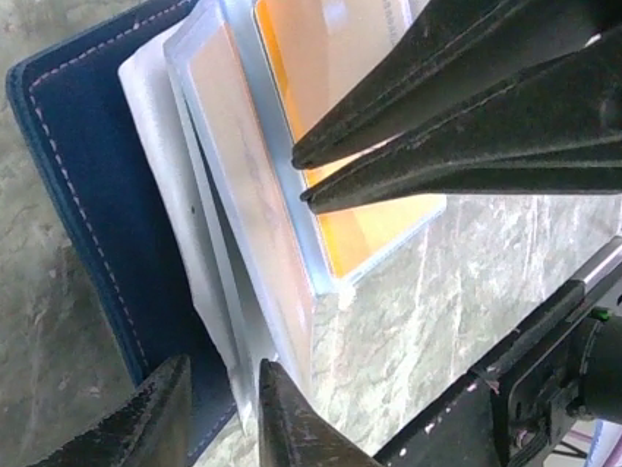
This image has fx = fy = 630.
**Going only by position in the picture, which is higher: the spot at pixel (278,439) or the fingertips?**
the fingertips

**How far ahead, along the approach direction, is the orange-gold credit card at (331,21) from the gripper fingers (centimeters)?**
9 centimetres

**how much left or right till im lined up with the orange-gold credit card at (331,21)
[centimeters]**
3 centimetres right

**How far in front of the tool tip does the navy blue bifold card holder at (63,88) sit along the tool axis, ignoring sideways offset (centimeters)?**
2 centimetres

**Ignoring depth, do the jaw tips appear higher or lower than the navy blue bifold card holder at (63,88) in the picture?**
lower

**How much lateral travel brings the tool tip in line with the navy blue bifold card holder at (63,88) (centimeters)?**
3 centimetres left

